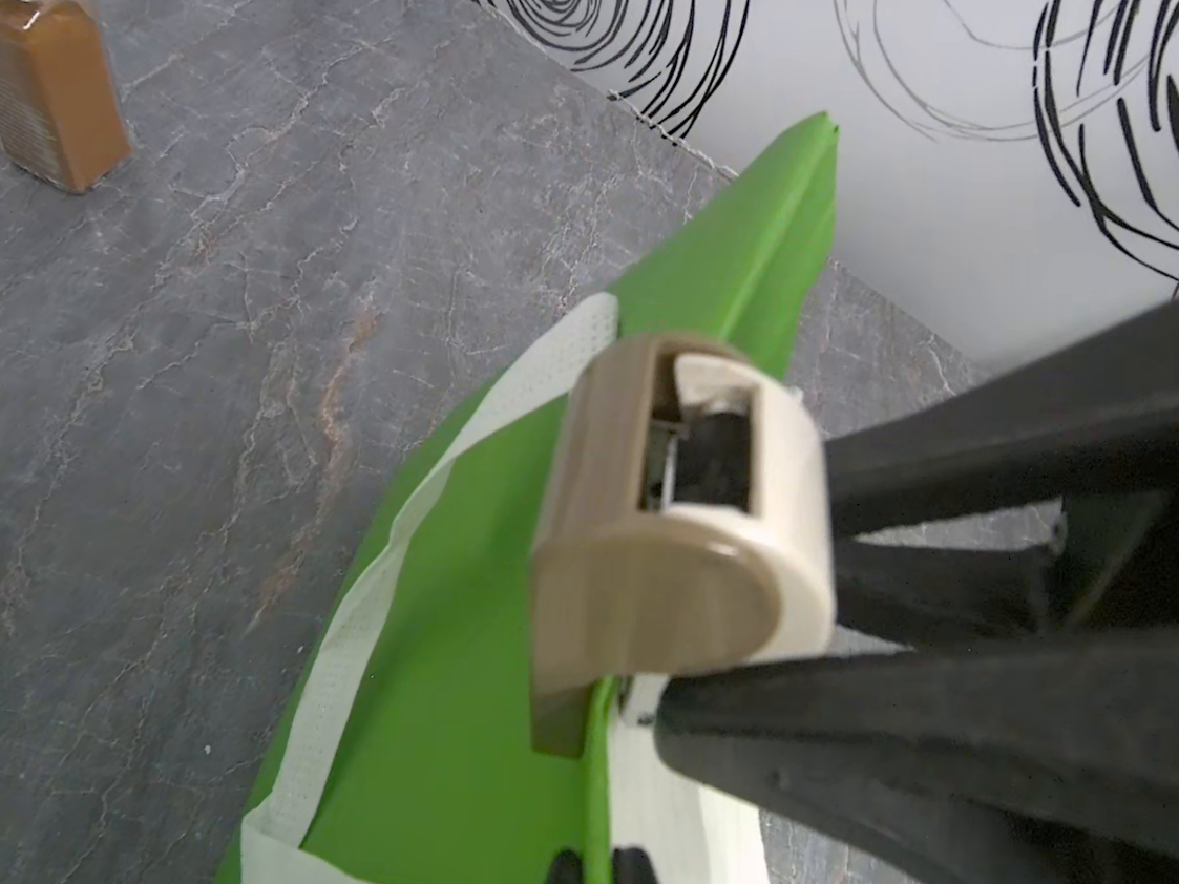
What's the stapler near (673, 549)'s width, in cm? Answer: 3.1 cm
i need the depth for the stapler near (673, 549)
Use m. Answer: 0.067 m
